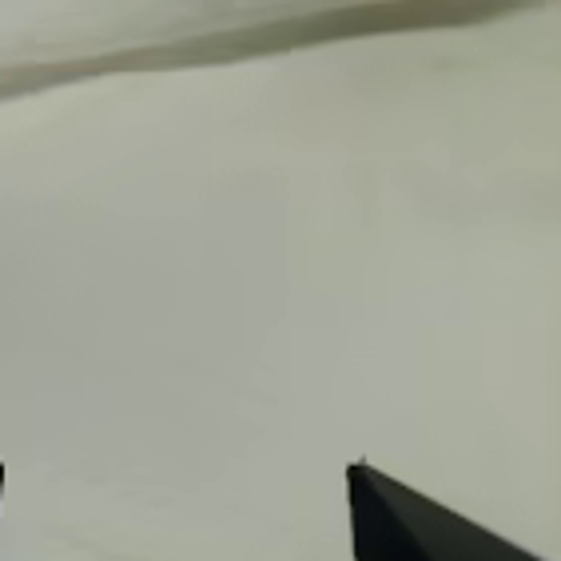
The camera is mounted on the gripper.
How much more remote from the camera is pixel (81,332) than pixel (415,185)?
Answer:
Roughly 7.4cm
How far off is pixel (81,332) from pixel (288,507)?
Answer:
Roughly 10.0cm
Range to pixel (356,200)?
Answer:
Roughly 27.1cm
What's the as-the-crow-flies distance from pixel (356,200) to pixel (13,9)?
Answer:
Roughly 14.4cm
